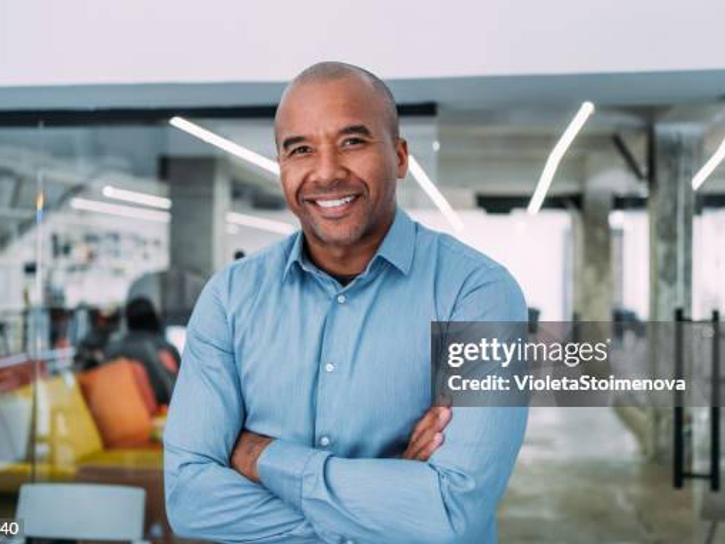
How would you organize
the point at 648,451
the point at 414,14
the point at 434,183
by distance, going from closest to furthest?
the point at 414,14 → the point at 434,183 → the point at 648,451

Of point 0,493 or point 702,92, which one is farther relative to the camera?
point 0,493

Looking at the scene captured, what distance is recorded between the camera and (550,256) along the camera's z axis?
142 inches

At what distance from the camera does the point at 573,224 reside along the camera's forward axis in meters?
3.72

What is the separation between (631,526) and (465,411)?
3987 mm

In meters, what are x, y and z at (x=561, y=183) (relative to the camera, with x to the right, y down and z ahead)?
(0.89, -0.40, 3.61)

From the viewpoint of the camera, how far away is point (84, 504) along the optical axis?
312 cm

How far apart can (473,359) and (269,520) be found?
52 cm

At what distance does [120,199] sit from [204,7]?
248 centimetres

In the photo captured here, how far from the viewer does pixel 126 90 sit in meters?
3.14

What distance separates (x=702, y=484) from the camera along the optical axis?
12.9 ft

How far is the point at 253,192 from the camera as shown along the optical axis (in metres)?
3.83

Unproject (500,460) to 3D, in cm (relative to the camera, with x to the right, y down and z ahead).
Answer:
(27, 37, 158)

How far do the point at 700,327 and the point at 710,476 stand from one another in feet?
2.43

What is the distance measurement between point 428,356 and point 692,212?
245cm

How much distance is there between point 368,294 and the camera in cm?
172

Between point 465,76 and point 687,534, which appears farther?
point 687,534

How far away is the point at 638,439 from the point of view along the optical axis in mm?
4429

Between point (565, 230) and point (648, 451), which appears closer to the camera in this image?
point (565, 230)

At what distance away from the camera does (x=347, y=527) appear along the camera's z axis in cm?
154

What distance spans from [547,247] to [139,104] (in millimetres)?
1922

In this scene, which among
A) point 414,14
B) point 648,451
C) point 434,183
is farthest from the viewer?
point 648,451

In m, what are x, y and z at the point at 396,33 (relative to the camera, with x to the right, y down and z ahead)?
(0.12, -0.84, 2.84)
